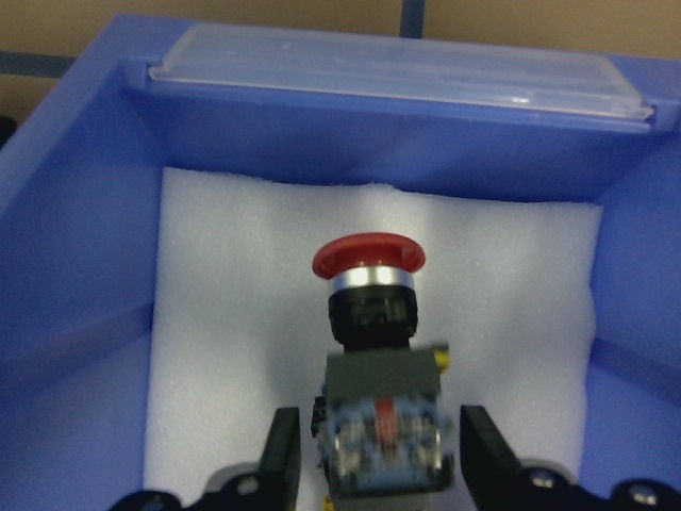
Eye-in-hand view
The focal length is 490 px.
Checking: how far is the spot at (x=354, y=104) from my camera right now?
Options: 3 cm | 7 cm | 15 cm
15 cm
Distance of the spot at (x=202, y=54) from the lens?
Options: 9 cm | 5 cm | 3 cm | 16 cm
16 cm
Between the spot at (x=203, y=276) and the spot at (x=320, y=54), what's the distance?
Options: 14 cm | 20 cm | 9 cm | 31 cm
9 cm
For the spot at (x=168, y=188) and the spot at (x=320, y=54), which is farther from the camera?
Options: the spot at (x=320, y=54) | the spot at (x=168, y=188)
the spot at (x=168, y=188)
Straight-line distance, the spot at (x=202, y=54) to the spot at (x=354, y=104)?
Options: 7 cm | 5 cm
5 cm
